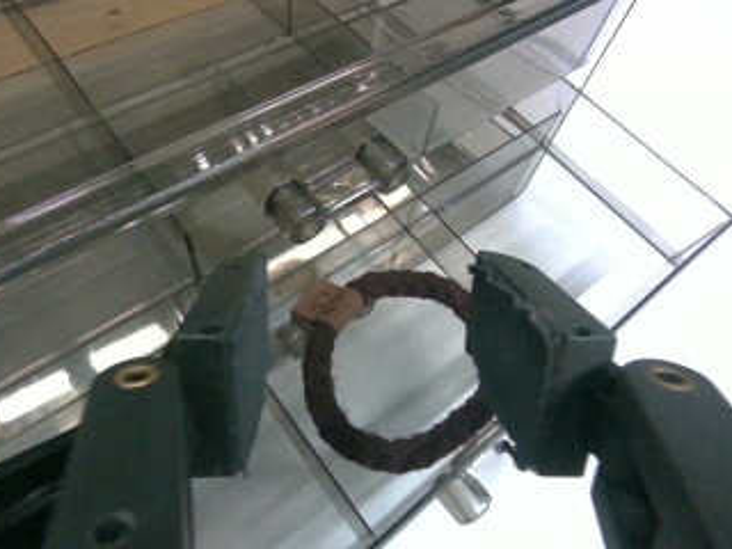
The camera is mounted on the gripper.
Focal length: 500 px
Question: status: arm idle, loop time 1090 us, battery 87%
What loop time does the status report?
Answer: The loop time is 1090 us.

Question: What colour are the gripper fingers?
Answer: The gripper fingers are dark grey-green.

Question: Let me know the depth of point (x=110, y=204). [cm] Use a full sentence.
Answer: The distance between the lens and point (x=110, y=204) is 8.3cm.

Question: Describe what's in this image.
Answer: A wrist-camera view of two gripper fingers around a dark brown braided ring, with a clear plastic drawer unit with cylindrical knobs behind it.

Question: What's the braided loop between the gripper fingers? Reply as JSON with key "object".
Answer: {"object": "braided ring with a small tag"}

